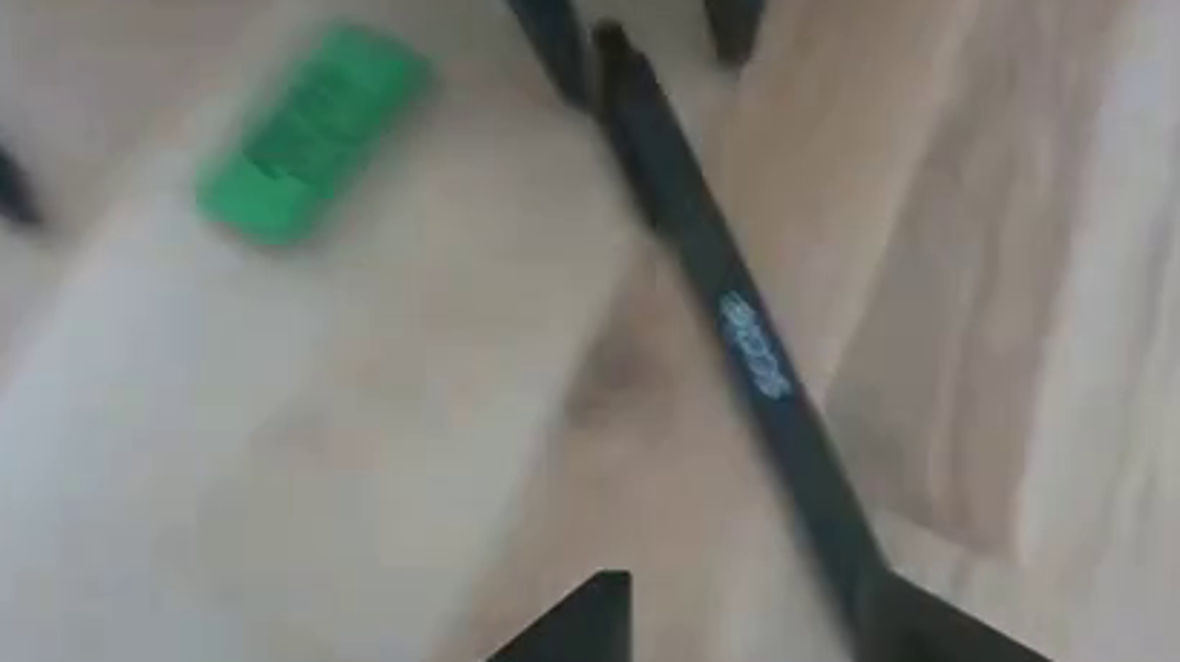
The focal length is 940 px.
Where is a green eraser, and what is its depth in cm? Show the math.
Location: (358, 79)
Endpoints: (274, 103), (357, 170)
Size in the image = √((357 - 274)² + (170 - 103)²) = 107 px
Actual size ≈ 2.0 cm
Depth = focal length · actual size / size in the image = 940 · 2.0 / 107 = 17.6 cm
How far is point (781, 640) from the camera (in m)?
0.159
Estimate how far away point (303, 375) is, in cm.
16.4
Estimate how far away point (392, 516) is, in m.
0.159
